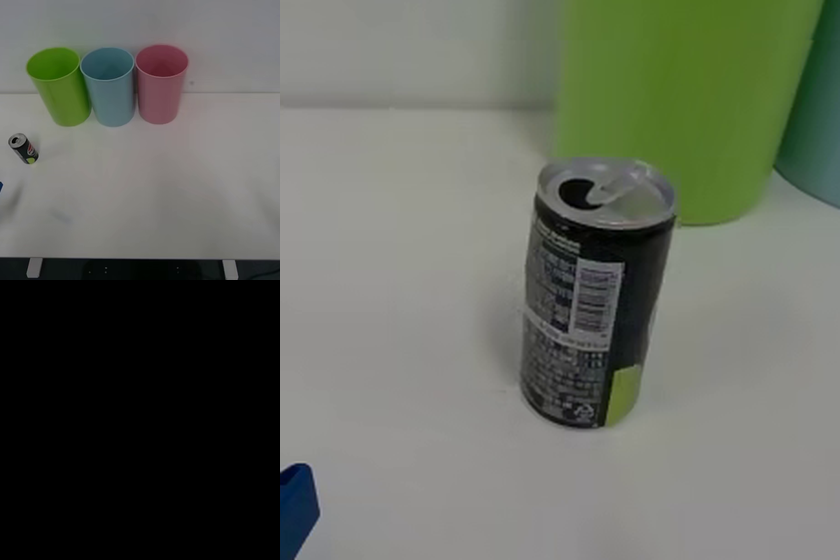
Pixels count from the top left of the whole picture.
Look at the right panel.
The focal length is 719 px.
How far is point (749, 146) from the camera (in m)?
0.43
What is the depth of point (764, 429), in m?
0.31
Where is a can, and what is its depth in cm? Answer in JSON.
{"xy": [596, 291], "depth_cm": 25.7}
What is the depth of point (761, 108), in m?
0.41
